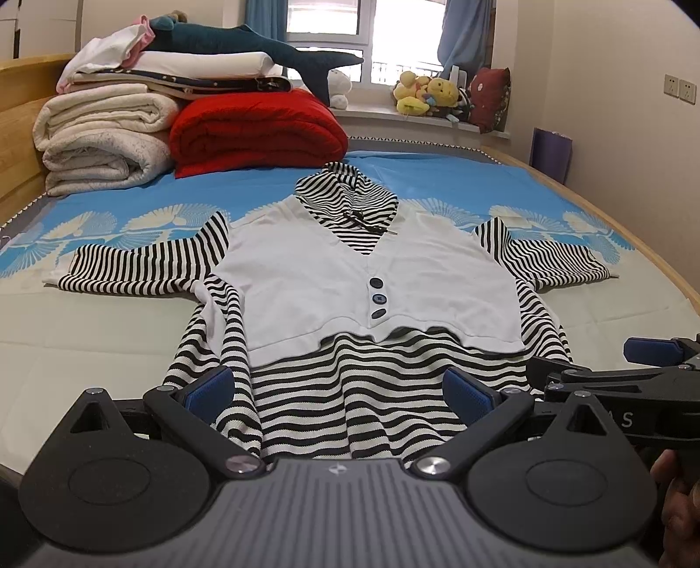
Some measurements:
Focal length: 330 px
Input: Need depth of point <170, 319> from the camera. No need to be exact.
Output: 0.40 m
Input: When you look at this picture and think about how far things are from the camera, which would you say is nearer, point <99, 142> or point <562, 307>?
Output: point <562, 307>
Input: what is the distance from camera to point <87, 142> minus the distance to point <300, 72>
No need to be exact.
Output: -0.25 m
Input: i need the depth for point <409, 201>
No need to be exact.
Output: 0.79 m
